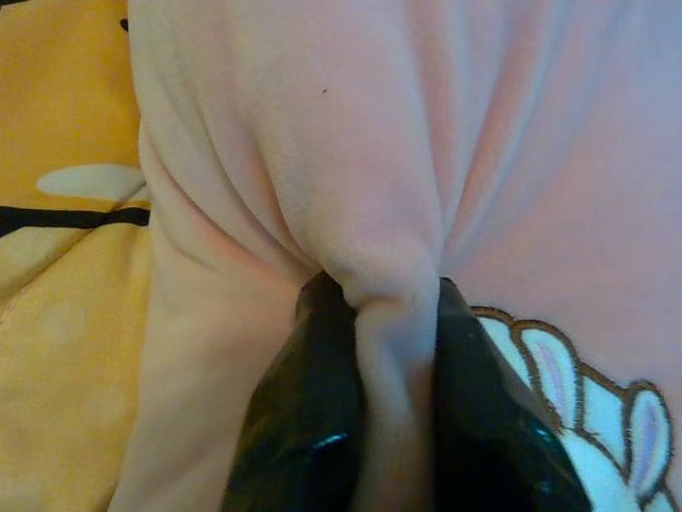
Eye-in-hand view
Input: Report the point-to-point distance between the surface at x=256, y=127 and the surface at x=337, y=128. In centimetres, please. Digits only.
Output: 1.7
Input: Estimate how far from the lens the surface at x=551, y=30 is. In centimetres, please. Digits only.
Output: 9.6
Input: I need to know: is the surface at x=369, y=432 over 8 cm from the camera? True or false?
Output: False.
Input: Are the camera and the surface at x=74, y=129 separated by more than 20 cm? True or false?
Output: False.
